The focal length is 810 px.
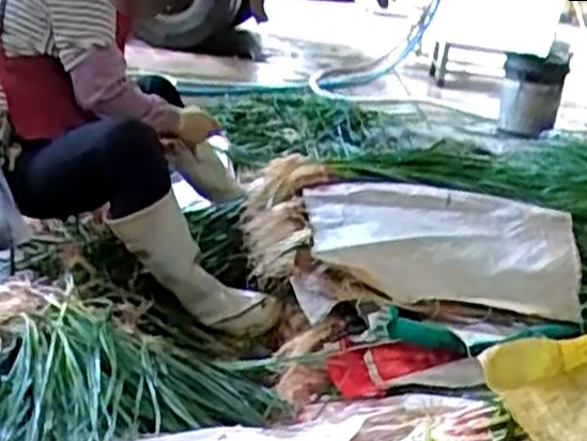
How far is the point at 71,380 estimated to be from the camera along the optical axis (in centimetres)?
106.4

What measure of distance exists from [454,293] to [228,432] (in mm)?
653

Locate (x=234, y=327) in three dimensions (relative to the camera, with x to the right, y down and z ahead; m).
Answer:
(-0.112, 0.203, 1.545)

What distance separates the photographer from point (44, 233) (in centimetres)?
172.8

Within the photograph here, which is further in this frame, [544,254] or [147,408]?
[544,254]

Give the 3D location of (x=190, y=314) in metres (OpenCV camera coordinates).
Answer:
(-0.195, 0.178, 1.539)

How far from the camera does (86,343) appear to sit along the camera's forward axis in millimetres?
1184

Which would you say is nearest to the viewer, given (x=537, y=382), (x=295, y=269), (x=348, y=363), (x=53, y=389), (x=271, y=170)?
(x=537, y=382)

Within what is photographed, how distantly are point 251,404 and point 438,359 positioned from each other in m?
0.322

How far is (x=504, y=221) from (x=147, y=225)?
73.7 cm

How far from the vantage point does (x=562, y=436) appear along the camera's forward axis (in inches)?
29.90

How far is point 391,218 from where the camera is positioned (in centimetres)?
158.1

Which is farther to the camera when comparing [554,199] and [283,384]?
[554,199]

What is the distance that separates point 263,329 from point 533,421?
0.833 metres

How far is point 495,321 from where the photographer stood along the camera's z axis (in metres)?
1.418

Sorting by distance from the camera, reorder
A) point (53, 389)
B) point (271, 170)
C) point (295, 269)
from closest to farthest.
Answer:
point (53, 389) < point (295, 269) < point (271, 170)

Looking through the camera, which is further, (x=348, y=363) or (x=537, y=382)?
(x=348, y=363)

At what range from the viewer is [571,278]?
5.035 feet

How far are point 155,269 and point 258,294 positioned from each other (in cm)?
20.5

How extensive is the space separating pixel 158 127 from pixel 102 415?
94.4cm

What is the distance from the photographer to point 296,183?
174.0cm

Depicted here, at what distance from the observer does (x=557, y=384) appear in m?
0.856

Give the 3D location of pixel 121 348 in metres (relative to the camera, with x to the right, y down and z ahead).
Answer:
(-0.246, 0.182, 1.153)
